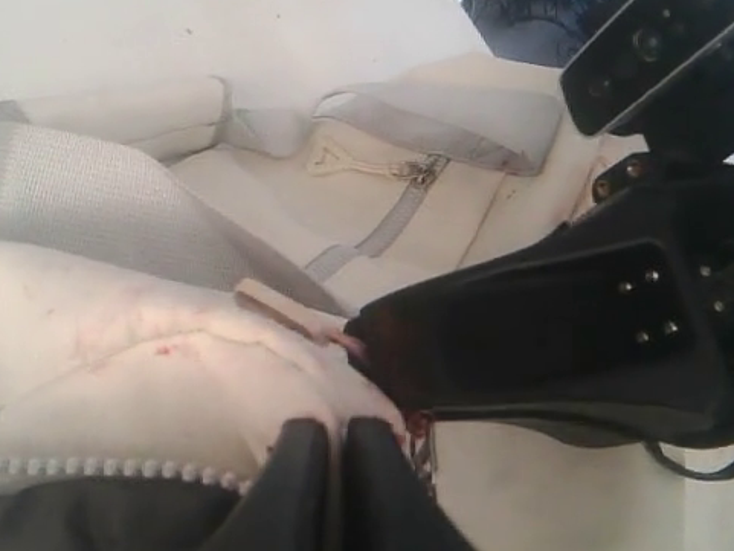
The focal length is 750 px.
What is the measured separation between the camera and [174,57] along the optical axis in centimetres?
42.8

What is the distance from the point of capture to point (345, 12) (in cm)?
59.3

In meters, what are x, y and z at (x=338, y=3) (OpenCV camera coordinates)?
(-0.023, -0.214, 0.590)

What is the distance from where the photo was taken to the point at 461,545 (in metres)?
0.082

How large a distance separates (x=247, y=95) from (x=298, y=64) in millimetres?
70

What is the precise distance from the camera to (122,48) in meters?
0.403

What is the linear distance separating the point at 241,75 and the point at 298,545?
420 mm

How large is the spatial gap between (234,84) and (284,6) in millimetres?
111

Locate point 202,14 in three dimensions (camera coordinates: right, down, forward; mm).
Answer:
(-103, -163, 465)

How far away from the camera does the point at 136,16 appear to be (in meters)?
0.423

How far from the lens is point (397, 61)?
617 millimetres

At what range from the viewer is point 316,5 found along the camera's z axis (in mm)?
566

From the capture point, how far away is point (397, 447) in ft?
0.345

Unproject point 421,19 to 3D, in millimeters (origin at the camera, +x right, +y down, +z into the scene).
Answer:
(50, -233, 686)

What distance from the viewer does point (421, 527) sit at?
8.5cm
